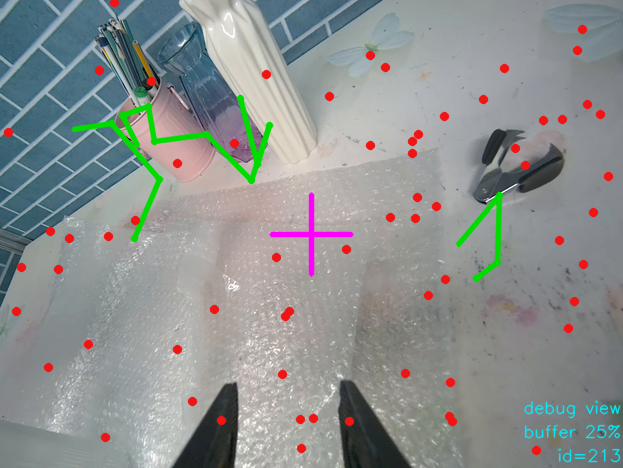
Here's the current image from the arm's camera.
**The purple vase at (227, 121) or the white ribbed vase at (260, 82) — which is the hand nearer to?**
the white ribbed vase

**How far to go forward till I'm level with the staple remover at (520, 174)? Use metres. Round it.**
0.14 m

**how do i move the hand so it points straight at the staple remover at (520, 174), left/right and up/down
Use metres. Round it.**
right by 0.18 m, up by 0.04 m

